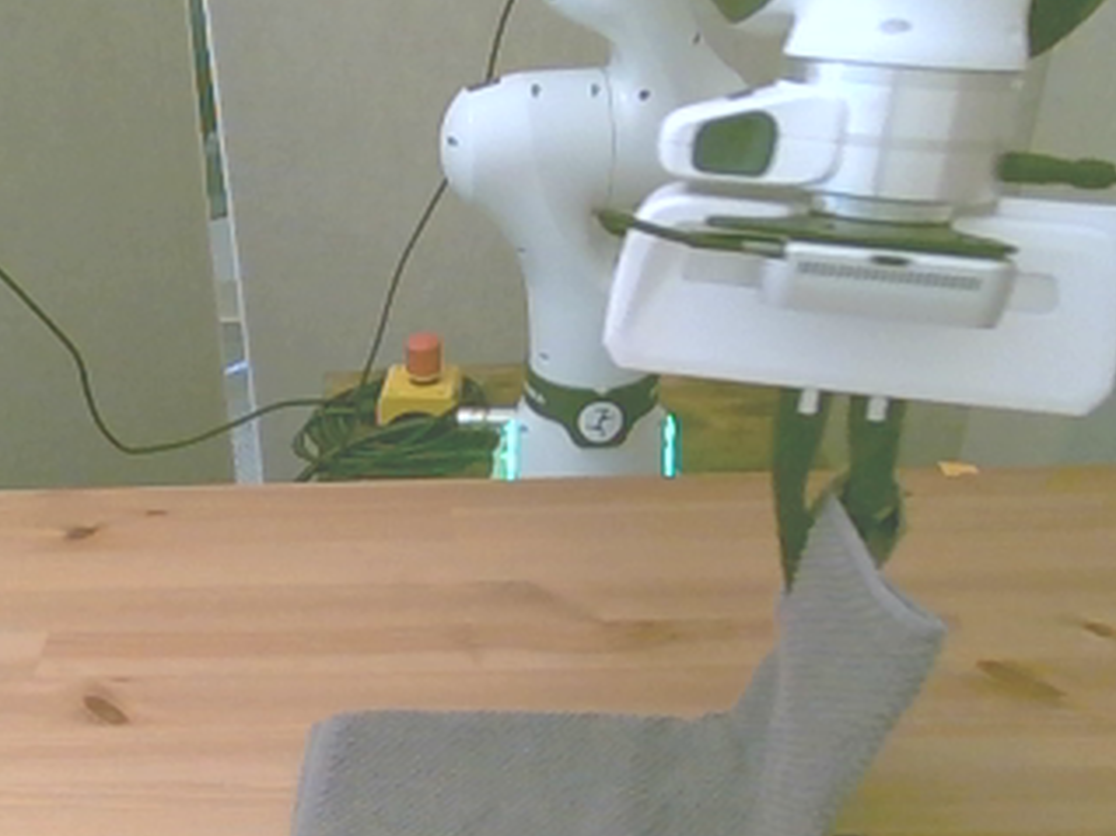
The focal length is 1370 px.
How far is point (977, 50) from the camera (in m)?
0.477
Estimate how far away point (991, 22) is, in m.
0.477
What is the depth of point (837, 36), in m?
0.491
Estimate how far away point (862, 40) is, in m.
0.485
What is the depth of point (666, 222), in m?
0.536
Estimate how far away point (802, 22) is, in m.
0.510
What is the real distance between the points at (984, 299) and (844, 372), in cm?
5.8
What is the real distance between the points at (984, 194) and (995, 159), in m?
0.013
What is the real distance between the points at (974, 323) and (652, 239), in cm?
12.9
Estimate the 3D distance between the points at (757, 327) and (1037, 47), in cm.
18.3
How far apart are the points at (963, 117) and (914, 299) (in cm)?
7.3
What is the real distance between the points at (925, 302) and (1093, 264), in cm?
6.0
